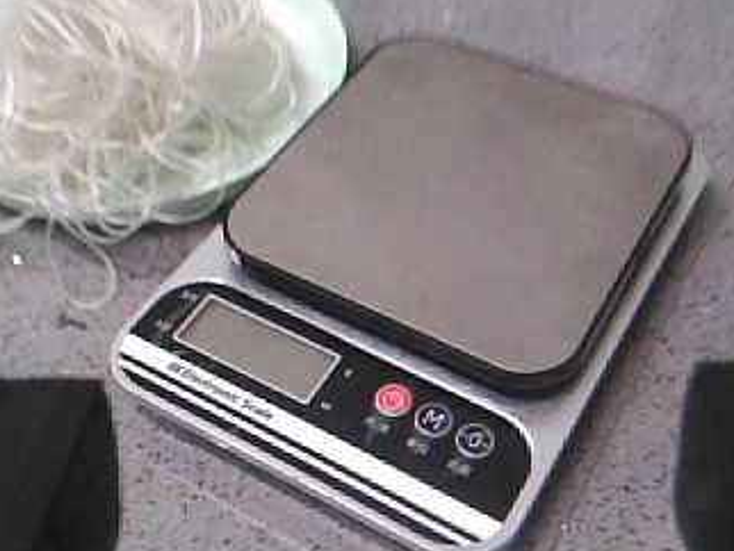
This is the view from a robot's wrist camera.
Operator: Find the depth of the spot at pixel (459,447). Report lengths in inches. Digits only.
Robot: 13.9
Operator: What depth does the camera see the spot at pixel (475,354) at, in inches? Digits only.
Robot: 14.2
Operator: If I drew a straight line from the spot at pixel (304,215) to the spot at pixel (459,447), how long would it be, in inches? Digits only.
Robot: 4.0
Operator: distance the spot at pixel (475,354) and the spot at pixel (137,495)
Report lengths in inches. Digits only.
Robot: 4.6
